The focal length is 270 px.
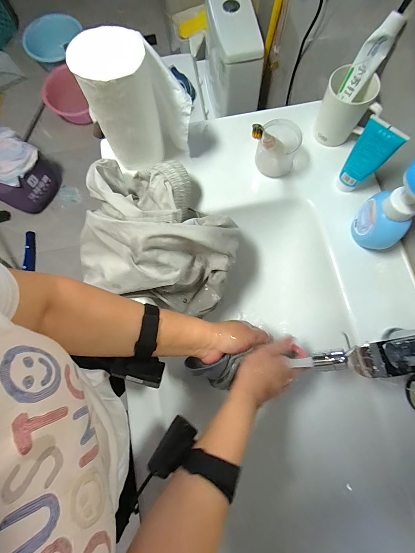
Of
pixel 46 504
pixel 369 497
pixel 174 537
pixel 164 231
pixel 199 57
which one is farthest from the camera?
pixel 199 57

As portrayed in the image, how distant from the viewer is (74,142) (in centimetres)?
159.0

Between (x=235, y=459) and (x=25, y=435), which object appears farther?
(x=235, y=459)

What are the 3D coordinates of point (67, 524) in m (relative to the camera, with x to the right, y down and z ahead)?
(-0.087, 0.153, 0.166)

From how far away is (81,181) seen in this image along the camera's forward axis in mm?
1725

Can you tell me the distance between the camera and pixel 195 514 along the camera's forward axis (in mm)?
269

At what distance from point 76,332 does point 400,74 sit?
2.149 feet

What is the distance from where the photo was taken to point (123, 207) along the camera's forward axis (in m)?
0.388

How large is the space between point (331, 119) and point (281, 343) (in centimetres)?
41.5

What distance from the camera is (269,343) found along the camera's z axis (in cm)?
42.0

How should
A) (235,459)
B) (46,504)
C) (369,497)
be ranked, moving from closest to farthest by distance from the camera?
(46,504) → (235,459) → (369,497)

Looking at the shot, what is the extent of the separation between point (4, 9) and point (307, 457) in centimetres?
264.6

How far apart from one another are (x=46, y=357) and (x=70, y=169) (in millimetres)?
1804

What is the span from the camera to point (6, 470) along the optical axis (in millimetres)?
152

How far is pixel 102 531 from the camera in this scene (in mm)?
183

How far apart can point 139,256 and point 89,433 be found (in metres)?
0.246

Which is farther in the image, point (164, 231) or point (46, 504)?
point (164, 231)

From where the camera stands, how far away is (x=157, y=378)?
0.373 m

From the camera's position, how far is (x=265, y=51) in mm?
874

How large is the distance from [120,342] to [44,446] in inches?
6.51

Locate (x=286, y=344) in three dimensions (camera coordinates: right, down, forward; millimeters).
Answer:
(124, 107, 421)

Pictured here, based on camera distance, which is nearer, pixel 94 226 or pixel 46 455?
pixel 46 455

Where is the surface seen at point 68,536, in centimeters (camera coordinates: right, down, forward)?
(-8.4, 15.8, 16.4)
